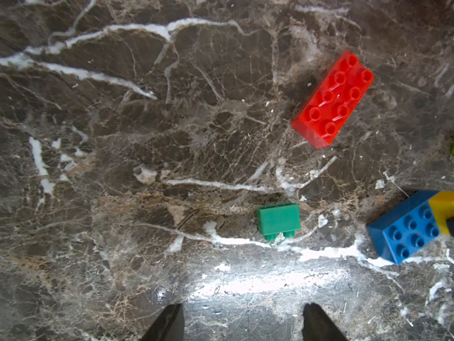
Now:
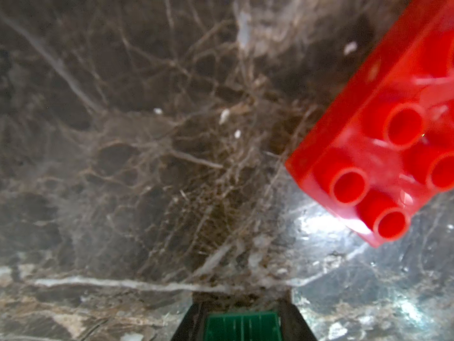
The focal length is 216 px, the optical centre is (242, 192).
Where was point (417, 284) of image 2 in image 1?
[355, 188]
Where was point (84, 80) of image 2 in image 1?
[218, 87]
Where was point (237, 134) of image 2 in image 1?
[272, 110]
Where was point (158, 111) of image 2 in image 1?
[243, 100]
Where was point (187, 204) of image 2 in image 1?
[250, 140]
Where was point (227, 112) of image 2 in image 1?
[268, 102]
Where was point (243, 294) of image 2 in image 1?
[273, 192]
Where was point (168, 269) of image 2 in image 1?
[237, 175]
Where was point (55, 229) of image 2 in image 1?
[187, 150]
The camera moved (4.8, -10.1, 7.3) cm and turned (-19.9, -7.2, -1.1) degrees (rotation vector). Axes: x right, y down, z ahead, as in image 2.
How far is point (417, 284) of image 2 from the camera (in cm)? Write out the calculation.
Match in image 1: (355, 188)
Lens distortion: small, but non-square pixels can throw off triangulation
Depth by eye ≈ 9.3 cm
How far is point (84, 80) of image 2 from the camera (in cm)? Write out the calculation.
Match in image 1: (218, 87)
Lens distortion: small, but non-square pixels can throw off triangulation
Depth by eye ≈ 6.3 cm
